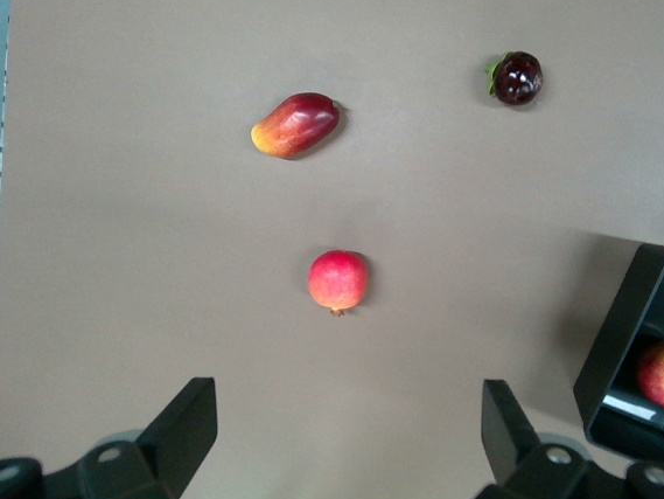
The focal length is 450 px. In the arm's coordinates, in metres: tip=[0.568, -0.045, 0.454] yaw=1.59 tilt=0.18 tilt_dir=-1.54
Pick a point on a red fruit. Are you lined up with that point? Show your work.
Red fruit: pixel (339, 274)
Where the gripper would land: (429, 246)
Offset right in the picture ~ -0.111 m
Offset up in the picture ~ -0.027 m
Picture right, in the arm's axes = (cos(yaw), sin(yaw)) = (cos(1.59), sin(1.59)) = (-0.019, 1.000)
Picture up, in the arm's axes = (-sin(yaw), cos(yaw)) = (-1.000, -0.019)
Move = offset right * picture right + offset up * picture up = -0.111 * (-0.019, 1.000) + (-0.027) * (-1.000, -0.019) = (0.029, -0.110) m
Goal = tip + move = (0.568, -0.045) + (0.029, -0.110) = (0.597, -0.155) m
Length of the move = sqrt(0.029**2 + (-0.110)**2) = 0.114 m
Lined up (within 0.02 m)? 0.114 >= 0.02, so no
